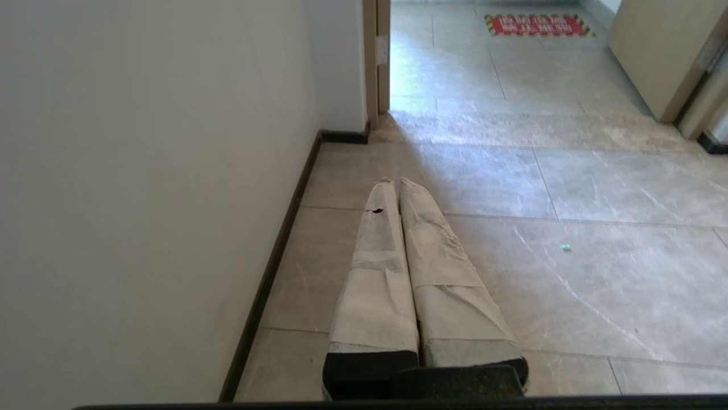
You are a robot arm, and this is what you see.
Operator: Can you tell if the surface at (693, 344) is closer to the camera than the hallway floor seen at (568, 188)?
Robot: Yep.
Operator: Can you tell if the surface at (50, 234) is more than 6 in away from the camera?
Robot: Yep.
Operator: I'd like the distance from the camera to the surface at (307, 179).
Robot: Estimated at 1.234 m.
